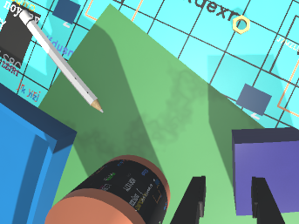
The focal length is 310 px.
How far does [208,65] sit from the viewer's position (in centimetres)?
23.8

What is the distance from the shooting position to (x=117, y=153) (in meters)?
0.264

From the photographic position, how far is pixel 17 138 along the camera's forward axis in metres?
0.282

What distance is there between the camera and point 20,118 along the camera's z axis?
9.44 inches

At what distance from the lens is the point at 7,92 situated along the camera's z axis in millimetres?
270

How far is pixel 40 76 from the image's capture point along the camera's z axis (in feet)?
0.892

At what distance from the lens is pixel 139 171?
23.0 centimetres

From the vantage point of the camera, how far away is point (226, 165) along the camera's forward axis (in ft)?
0.804

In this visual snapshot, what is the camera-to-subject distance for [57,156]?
0.248m
